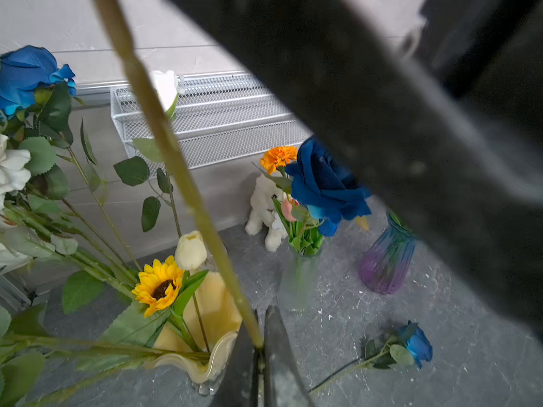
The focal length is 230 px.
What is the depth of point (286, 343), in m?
0.07
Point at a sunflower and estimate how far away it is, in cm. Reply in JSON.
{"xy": [161, 278], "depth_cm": 31.7}
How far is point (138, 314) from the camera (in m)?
0.28
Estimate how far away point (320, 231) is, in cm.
37.2
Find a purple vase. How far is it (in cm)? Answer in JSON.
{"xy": [386, 260], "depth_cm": 54.4}
